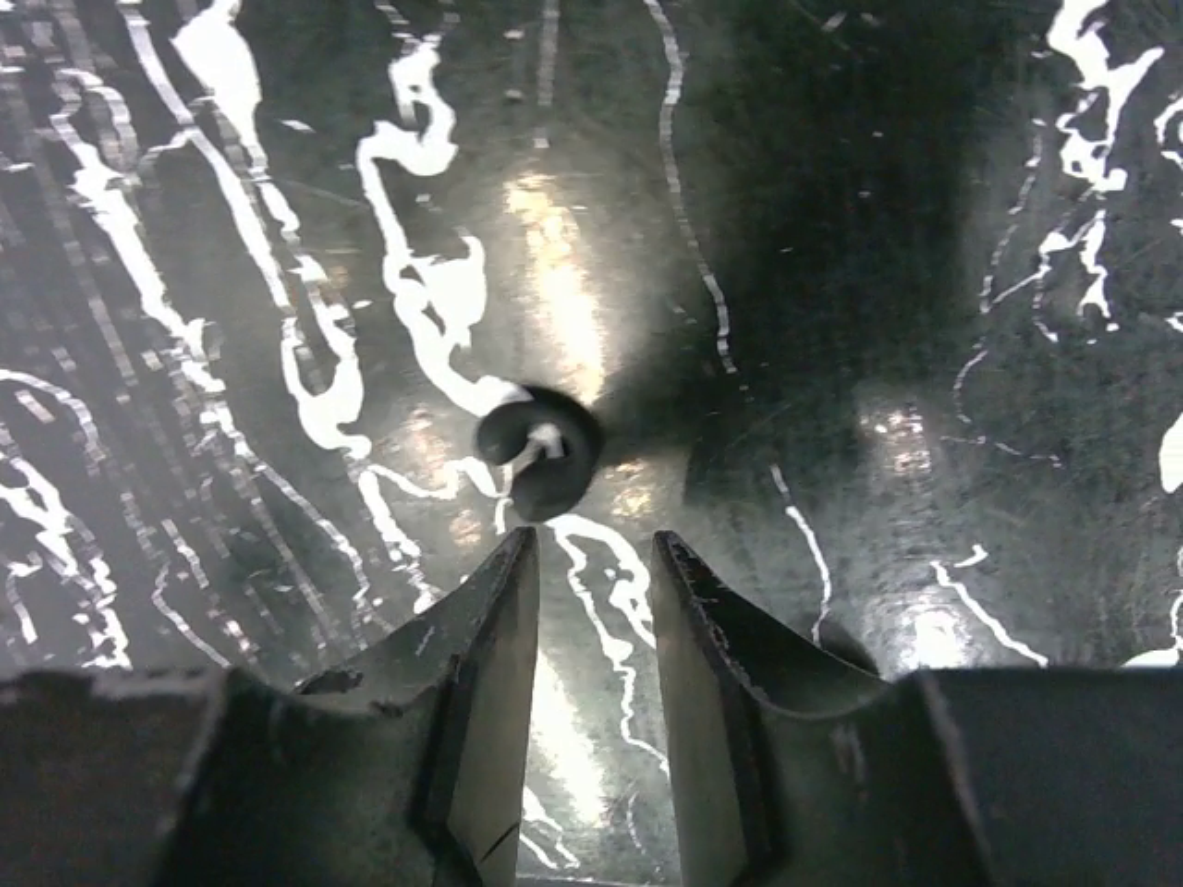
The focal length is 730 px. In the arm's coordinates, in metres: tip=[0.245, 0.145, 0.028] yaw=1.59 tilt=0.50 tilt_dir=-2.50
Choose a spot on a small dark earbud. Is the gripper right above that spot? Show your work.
Small dark earbud: at (548, 488)
Going straight down, the gripper lands at: (615, 502)
Offset right in the picture ≈ -0.015 m
Offset up in the picture ≈ 0.002 m
Picture right, in the arm's axes = (cos(yaw), sin(yaw)) = (cos(1.59), sin(1.59)) = (-0.019, 1.000)
Picture up, in the arm's axes = (-sin(yaw), cos(yaw)) = (-1.000, -0.019)
Move = offset right × picture right + offset up × picture up = -0.015 × (-0.019, 1.000) + 0.002 × (-1.000, -0.019) = (-0.002, -0.015) m
Target = tip + move = (0.245, 0.145) + (-0.002, -0.015) = (0.243, 0.130) m
Length of the move = √((-0.002)² + (-0.015)²) = 0.015 m
Lined up (within 0.02 m)? 0.015 < 0.02, so yes
